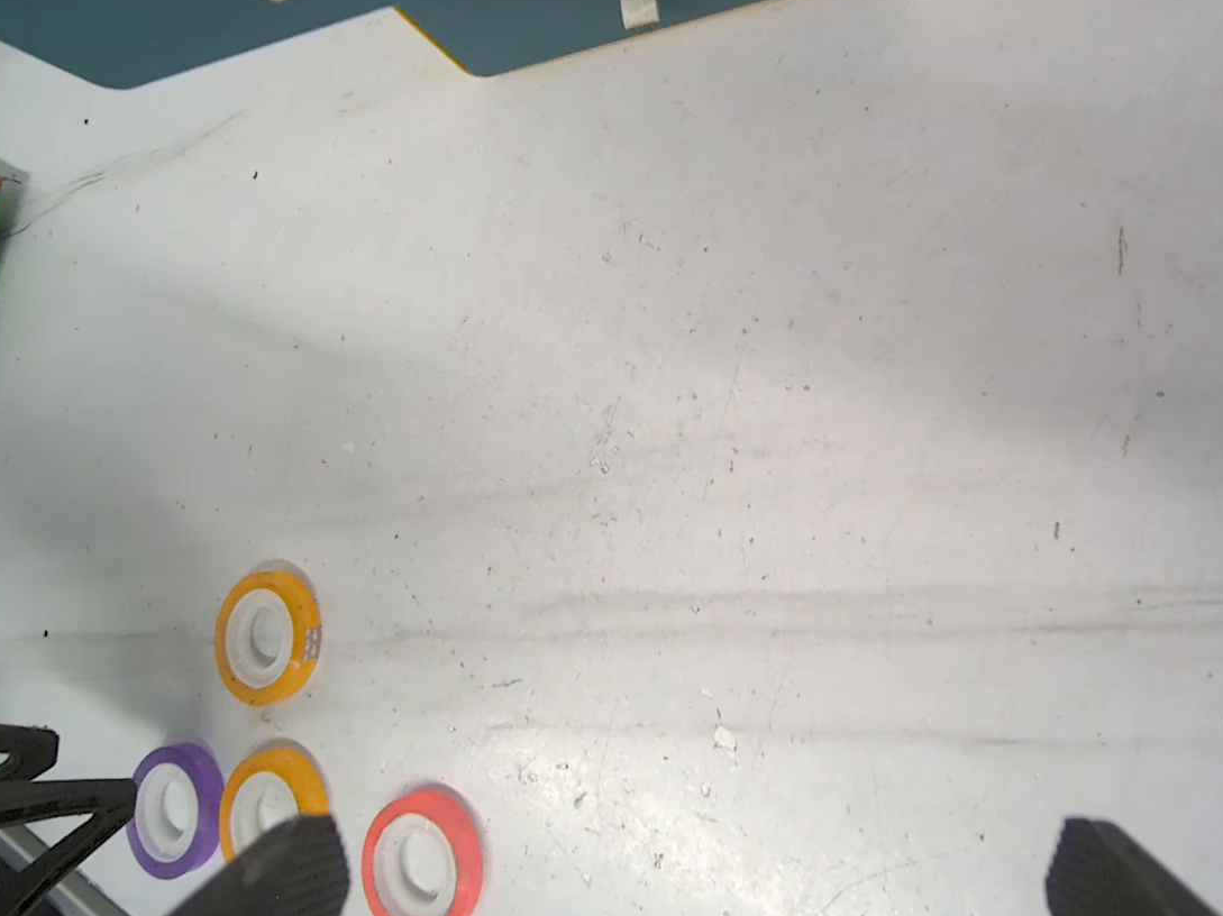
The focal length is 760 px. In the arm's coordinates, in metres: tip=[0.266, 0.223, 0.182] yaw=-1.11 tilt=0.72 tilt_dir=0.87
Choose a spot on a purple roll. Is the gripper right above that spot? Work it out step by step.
Purple roll: at (174, 827)
Spot straight below the gripper: (868, 690)
Gap right in the image ~ -0.316 m
Gap up in the image ~ -0.071 m
Image right, in the arm's axes = (cos(yaw), sin(yaw)) = (cos(-1.11), sin(-1.11)) = (0.445, -0.896)
Image up, in the arm's axes = (-sin(yaw), cos(yaw)) = (0.896, 0.445)
Move = gap right * image right + gap up * image up = -0.316 * (0.445, -0.896) + (-0.071) * (0.896, 0.445) = (-0.204, 0.252) m
New position = tip + move = (0.266, 0.223) + (-0.204, 0.252) = (0.062, 0.475) m
Distance to move = sqrt((-0.204)**2 + 0.252**2) = 0.324 m
Lined up (within 0.02 m)? 0.324 >= 0.02, so no
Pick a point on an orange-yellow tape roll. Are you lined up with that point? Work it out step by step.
Orange-yellow tape roll: at (271, 612)
Spot straight below the gripper: (868, 690)
Gap right in the image ~ -0.264 m
Gap up in the image ~ 0.019 m
Image right, in the arm's axes = (cos(yaw), sin(yaw)) = (cos(-1.11), sin(-1.11)) = (0.445, -0.896)
Image up, in the arm's axes = (-sin(yaw), cos(yaw)) = (0.896, 0.445)
Move = gap right * image right + gap up * image up = -0.264 * (0.445, -0.896) + 0.019 * (0.896, 0.445) = (-0.100, 0.245) m
New position = tip + move = (0.266, 0.223) + (-0.100, 0.245) = (0.166, 0.468) m
Distance to move = sqrt((-0.100)**2 + 0.245**2) = 0.265 m
Lined up (within 0.02 m)? 0.265 >= 0.02, so no
